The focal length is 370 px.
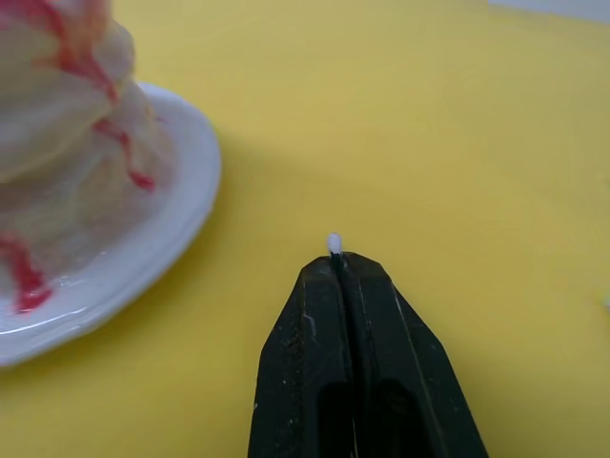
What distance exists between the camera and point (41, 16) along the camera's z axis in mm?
68

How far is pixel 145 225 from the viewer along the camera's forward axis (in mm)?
100

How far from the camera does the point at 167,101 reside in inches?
5.45

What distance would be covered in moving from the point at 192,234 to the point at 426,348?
0.072 meters

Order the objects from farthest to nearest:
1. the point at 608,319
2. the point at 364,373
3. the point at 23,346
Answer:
the point at 608,319 → the point at 23,346 → the point at 364,373

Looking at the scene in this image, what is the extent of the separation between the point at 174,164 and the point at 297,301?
6.3 cm

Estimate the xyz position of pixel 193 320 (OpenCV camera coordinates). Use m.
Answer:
(-0.031, 0.025, 0.100)

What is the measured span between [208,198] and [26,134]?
0.169 ft

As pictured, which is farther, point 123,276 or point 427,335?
point 123,276

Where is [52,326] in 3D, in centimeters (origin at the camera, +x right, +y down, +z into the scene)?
(-6.0, 2.3, 8.5)

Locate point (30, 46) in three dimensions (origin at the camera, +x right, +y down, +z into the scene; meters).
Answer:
(-0.051, -0.033, 0.067)

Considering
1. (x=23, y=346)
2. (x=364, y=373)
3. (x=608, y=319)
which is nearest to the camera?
(x=364, y=373)

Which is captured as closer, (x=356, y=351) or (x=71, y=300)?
(x=356, y=351)

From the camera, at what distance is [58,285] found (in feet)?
0.287

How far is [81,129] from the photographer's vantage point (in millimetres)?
81

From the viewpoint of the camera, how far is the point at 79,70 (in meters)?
0.077

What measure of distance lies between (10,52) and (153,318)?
68 millimetres

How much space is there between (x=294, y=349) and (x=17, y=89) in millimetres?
70

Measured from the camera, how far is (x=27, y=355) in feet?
0.271

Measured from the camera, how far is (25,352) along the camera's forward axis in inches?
3.24

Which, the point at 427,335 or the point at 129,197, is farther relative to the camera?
the point at 129,197

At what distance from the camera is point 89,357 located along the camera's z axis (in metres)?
0.094

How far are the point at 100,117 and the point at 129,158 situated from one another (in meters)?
0.015
